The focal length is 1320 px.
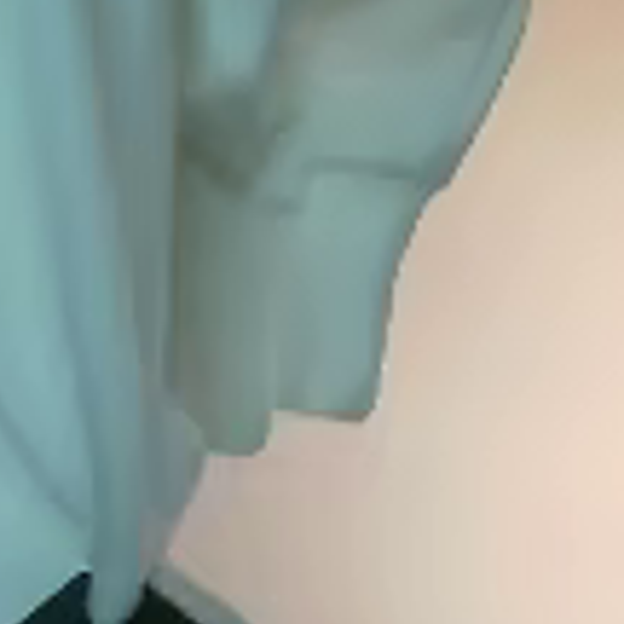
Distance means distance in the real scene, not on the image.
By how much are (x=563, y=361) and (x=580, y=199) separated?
2.7cm

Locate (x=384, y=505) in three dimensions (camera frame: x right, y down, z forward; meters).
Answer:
(0.014, 0.036, 0.249)

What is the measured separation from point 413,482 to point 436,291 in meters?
0.035

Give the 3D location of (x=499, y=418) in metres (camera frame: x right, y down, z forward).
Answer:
(0.032, 0.019, 0.238)

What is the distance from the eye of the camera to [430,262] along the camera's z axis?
23.8 cm

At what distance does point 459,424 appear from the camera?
242mm

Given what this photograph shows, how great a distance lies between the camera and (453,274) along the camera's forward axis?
0.241 meters

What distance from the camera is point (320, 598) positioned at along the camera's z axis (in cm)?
25.4

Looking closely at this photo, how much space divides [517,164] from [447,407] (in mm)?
43

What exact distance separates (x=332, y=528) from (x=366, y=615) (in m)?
0.018

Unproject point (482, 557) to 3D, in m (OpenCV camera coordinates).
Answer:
(0.030, 0.043, 0.235)

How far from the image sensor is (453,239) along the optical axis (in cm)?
23.8

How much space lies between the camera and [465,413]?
0.242 m

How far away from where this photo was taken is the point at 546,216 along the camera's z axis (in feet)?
0.781

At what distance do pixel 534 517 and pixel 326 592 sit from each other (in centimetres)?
4.5

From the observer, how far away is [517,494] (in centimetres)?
23.4

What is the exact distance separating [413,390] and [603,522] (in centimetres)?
4.3

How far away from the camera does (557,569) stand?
22.7 centimetres
